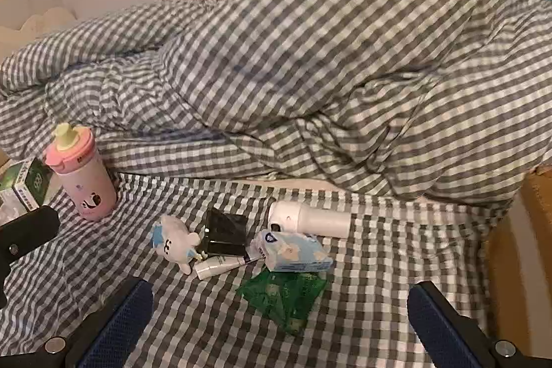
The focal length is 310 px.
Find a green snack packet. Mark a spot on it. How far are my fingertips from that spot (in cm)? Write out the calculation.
Where the fingertips would meet: pixel (283, 276), depth ≈ 12.9 cm
Green snack packet: pixel (285, 297), depth ≈ 29.5 cm
Forward = object depth − fingertip depth = 29.5 − 12.9 = 16.6 cm
Right of the fingertips ≈ 0.3 cm
Down from the fingertips ≈ 6.9 cm
Total distance = √(forward² + right² + down²) = √(16.6² + 0.3² + 6.9²) = 18.0 cm
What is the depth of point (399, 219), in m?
0.378
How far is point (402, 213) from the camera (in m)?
0.382
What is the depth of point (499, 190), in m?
0.317
